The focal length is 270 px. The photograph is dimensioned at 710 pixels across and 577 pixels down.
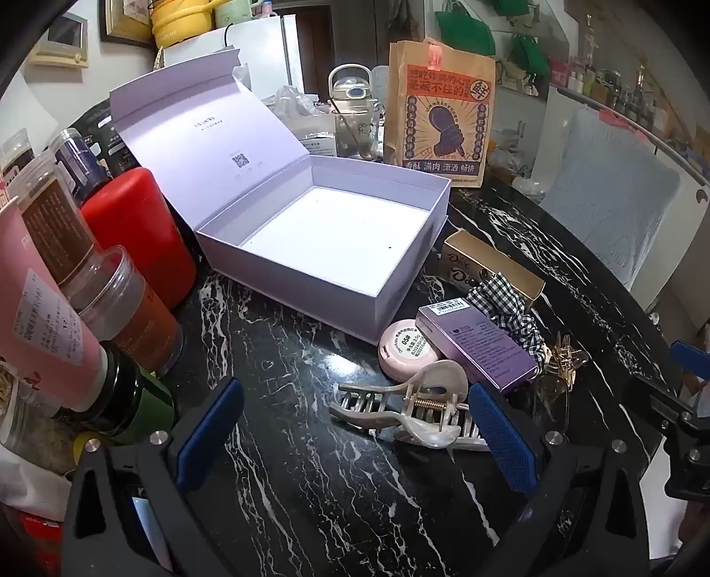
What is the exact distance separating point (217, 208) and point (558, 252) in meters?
0.446

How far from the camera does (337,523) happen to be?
13.7cm

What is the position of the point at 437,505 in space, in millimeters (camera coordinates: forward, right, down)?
(140, 57, 140)

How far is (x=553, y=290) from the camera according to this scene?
254mm

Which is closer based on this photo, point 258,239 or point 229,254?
point 229,254

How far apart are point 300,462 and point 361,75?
657mm

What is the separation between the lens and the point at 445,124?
0.322 metres

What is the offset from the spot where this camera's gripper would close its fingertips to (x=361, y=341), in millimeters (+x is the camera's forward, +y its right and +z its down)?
(101, 7, 0)

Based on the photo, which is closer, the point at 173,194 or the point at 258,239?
the point at 173,194

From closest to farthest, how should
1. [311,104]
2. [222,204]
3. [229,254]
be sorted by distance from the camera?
[229,254] → [222,204] → [311,104]

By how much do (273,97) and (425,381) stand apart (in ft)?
3.112

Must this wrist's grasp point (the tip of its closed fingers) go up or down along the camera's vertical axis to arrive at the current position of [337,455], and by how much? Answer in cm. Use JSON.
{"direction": "down", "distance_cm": 7.5}

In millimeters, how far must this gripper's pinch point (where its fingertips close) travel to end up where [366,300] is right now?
72

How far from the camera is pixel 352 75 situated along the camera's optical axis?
0.434 meters

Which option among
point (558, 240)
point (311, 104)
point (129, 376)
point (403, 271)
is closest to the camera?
point (129, 376)

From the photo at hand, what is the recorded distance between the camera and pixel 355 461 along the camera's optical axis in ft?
0.548

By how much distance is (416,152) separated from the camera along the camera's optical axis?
353 millimetres

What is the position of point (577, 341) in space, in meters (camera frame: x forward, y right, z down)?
(0.208, 0.231, 0.043)

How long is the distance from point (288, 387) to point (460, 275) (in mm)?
183

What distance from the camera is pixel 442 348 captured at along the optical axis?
7.27 inches

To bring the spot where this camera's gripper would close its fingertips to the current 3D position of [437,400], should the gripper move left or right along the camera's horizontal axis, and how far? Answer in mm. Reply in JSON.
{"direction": "right", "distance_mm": 48}

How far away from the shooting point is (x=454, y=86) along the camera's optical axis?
0.900 ft

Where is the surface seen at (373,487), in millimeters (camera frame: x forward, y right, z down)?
(154, 13, 127)

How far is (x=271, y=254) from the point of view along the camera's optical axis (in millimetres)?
306

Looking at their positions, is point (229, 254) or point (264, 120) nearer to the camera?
point (229, 254)

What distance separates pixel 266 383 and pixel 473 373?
0.517 feet

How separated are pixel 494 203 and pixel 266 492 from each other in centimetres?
46.7
